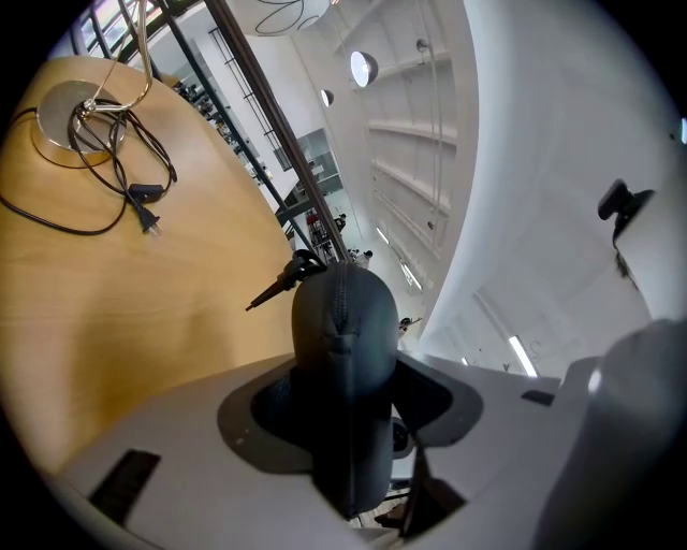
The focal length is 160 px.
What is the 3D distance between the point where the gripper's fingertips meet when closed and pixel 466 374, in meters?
0.07

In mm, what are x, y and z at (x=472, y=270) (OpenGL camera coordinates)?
(2093, 70, -2284)

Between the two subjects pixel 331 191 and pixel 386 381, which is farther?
pixel 331 191

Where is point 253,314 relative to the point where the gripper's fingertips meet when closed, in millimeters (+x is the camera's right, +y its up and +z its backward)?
(-209, -34, -213)

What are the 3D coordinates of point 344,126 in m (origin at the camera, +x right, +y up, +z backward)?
(-0.057, 4.794, -4.179)

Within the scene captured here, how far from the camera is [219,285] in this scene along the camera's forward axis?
0.26 meters

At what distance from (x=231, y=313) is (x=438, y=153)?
156.32 inches

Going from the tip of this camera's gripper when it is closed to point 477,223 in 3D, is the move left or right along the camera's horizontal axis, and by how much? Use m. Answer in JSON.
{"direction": "right", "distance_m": 1.432}

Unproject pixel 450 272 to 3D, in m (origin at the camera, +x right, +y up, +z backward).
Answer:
(1.467, 0.029, -2.057)

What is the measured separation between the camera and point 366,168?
531.1cm

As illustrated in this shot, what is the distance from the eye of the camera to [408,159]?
139.74 inches

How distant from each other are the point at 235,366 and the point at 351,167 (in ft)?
21.01

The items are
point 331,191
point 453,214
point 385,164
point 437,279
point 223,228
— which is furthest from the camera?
point 331,191

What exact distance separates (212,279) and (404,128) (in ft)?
15.80

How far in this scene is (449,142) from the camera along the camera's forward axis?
216.2 centimetres

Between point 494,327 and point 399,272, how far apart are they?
361.8 cm

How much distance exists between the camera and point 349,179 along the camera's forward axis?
547.5cm

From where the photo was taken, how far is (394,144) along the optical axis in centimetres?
370.6

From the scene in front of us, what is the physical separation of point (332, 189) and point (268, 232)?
6.01 metres

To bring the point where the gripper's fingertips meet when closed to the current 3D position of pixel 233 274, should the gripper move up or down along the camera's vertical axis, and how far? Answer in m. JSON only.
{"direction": "up", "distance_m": 0.053}

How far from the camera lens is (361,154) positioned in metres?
4.98

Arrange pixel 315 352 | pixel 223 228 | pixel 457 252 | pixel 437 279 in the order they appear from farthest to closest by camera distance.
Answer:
1. pixel 437 279
2. pixel 457 252
3. pixel 223 228
4. pixel 315 352

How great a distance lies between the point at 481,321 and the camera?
3239mm

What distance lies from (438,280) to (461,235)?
1.07 meters

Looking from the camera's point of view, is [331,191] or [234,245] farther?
[331,191]

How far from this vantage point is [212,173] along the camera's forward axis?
32.0 cm

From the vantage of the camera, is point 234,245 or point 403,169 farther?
point 403,169
